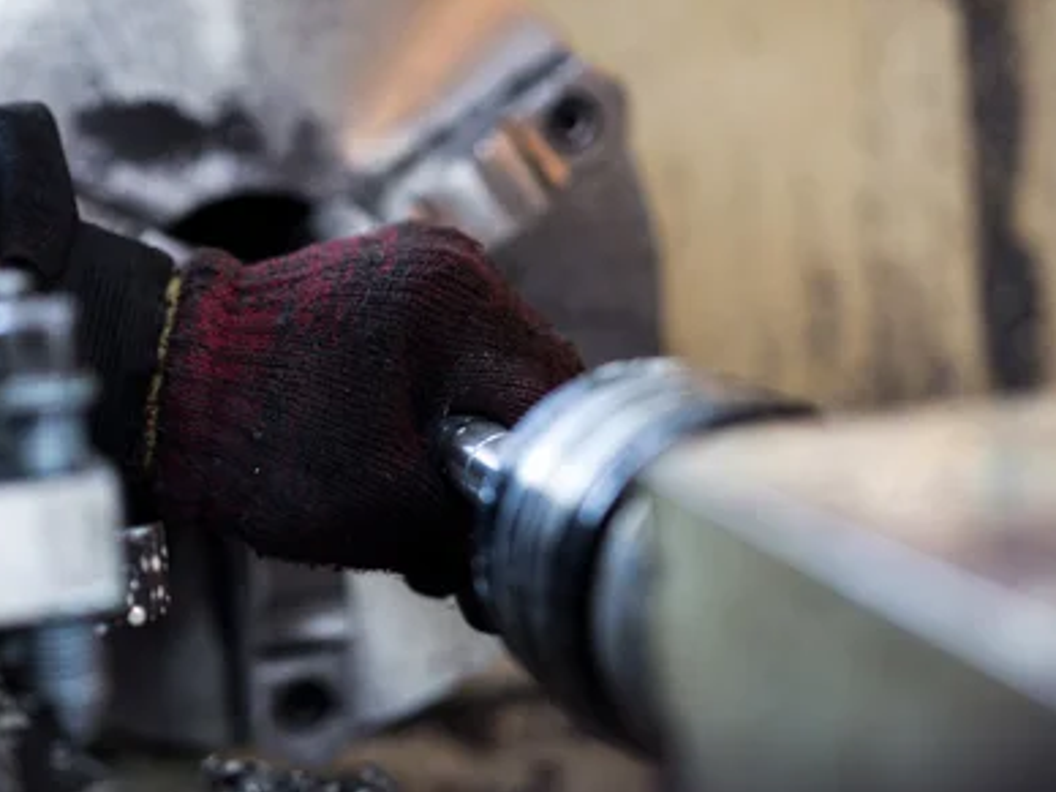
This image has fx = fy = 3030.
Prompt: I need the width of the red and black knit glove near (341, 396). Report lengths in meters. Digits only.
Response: 0.096

